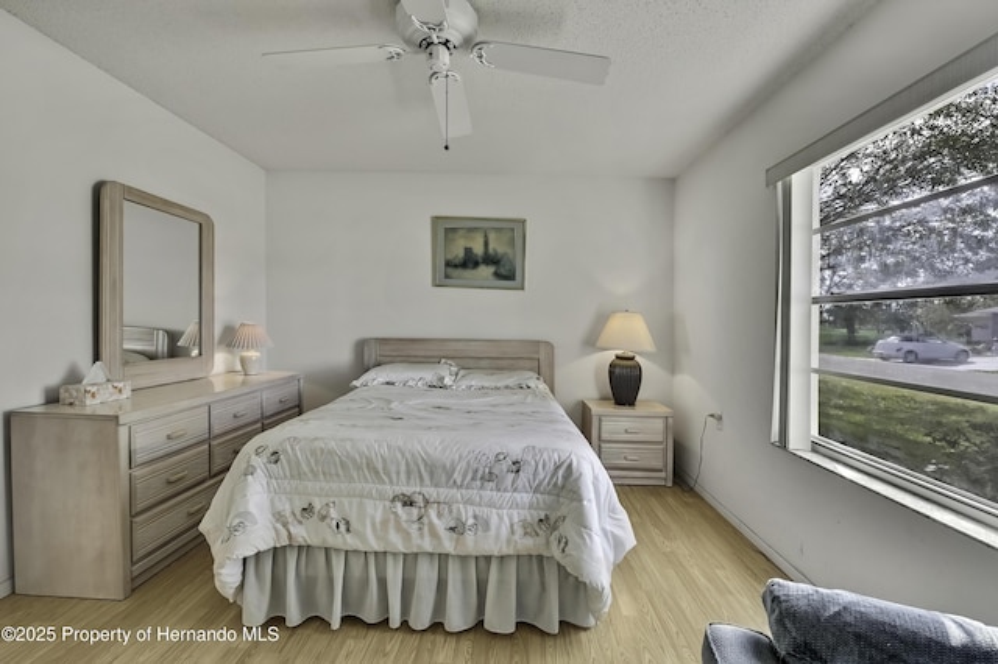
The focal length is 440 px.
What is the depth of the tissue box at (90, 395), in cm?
206.2
